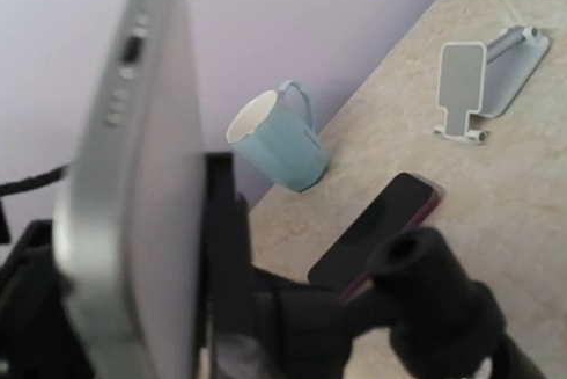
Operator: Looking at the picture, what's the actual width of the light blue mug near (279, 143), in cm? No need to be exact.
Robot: I'd put it at 13cm.
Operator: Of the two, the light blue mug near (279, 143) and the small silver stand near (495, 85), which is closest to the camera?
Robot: Looks like the small silver stand.
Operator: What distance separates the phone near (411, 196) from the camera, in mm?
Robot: Approximately 545mm.
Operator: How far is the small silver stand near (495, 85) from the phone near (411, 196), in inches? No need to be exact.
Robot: About 6in apart.
